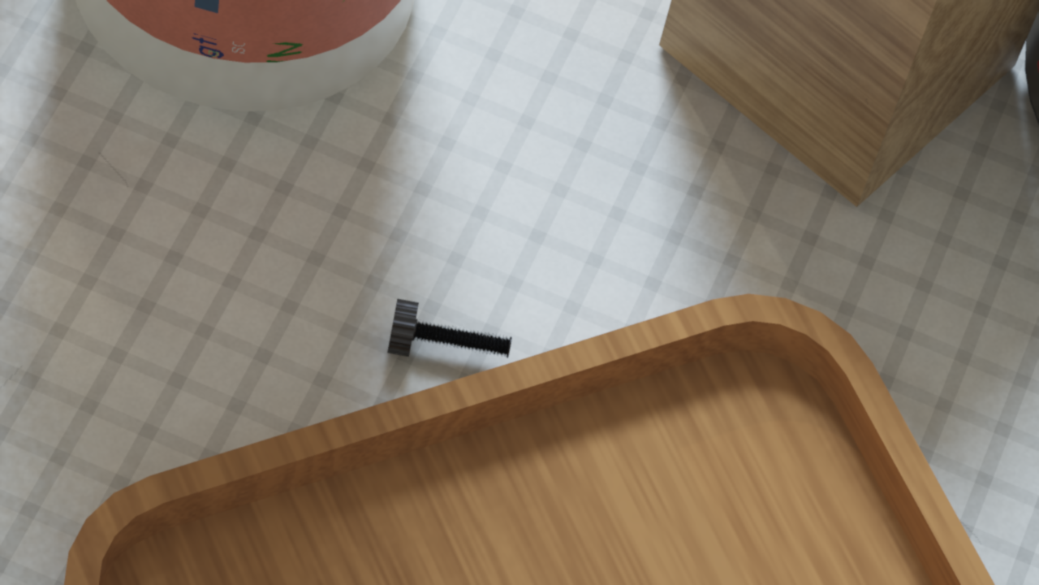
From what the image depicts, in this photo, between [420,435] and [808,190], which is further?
[808,190]

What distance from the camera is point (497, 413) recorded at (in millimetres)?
575

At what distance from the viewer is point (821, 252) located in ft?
2.001

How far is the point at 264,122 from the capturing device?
1.999 ft

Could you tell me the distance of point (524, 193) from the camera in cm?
60.8

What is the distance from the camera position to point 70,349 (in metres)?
0.579

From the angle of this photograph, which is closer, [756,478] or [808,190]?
[756,478]

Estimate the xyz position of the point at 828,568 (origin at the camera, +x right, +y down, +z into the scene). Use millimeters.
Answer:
(52, 47, 572)

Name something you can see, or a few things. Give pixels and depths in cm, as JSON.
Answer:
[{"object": "bolt", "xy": [458, 337], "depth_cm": 58.4}]

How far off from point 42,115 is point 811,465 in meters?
0.150

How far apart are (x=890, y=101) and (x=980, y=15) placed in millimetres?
23

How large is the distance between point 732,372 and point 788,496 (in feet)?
0.084

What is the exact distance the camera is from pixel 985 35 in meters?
0.604

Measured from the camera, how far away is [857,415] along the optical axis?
0.582m

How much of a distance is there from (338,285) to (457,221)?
0.085ft

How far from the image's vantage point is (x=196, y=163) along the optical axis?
0.603m

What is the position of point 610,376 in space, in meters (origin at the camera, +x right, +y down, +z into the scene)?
(0.016, 0.014, 0.581)
